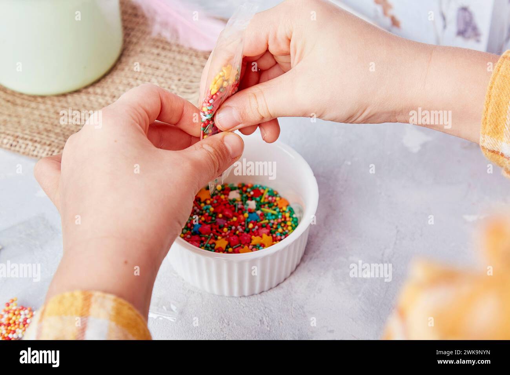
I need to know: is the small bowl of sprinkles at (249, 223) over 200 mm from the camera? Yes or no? yes
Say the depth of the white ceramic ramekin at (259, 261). 40.3 cm
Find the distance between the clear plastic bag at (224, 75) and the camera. 38.7 cm
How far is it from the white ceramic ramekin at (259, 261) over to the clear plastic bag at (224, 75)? 10.2 cm
